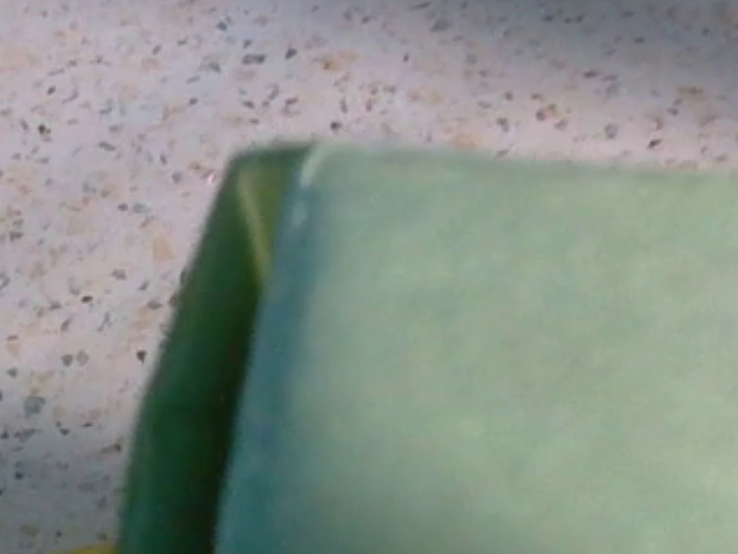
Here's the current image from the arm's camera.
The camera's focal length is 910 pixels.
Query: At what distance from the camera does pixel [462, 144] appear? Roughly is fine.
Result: around 173 mm
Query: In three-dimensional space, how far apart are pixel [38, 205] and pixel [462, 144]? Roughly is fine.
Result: around 81 mm
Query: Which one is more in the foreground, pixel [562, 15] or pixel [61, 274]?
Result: pixel [61, 274]
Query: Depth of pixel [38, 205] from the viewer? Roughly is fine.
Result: around 166 mm
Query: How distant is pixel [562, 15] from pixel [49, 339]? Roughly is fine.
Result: around 123 mm
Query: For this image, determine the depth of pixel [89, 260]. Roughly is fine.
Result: around 159 mm
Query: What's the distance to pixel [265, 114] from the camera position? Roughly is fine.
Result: around 178 mm
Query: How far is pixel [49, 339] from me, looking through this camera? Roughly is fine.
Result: around 150 mm
